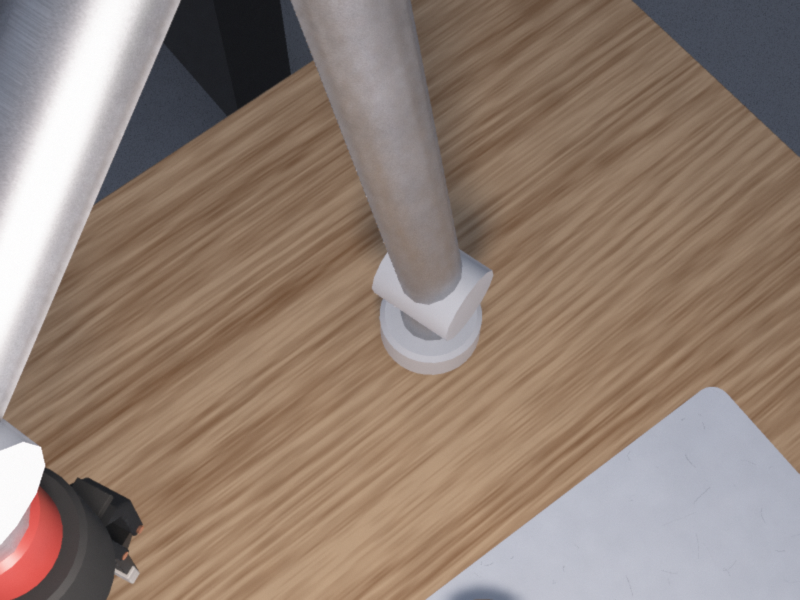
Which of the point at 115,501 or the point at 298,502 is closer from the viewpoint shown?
the point at 115,501

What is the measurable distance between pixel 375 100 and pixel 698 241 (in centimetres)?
54.6

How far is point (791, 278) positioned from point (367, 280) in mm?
348

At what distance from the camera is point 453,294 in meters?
0.87

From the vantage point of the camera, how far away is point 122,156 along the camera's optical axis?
212.0 cm

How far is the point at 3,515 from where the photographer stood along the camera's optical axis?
41.4cm

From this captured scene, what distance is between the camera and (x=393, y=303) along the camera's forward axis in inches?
35.43

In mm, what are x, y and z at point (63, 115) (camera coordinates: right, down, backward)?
(-93, -51, -340)

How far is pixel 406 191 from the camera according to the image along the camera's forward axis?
2.146ft

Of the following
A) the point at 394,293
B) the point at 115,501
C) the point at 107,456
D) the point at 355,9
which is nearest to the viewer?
the point at 355,9

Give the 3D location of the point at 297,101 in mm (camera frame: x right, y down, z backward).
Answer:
(-90, -174, -1076)

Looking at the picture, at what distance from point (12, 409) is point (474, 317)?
36.9cm

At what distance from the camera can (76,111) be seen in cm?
34.1

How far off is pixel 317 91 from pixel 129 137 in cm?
113.2

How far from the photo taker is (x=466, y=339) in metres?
0.95

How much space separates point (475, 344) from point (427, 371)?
1.72 inches

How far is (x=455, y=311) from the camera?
86.8 centimetres

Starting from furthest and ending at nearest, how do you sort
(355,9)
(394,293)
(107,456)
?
1. (107,456)
2. (394,293)
3. (355,9)

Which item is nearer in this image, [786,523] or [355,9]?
[355,9]

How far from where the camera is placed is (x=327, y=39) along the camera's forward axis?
19.22 inches

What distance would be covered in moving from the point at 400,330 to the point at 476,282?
0.10 metres

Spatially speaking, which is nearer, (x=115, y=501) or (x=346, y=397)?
(x=115, y=501)

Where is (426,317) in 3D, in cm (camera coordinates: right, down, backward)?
(1.9, 1.3, -88.3)
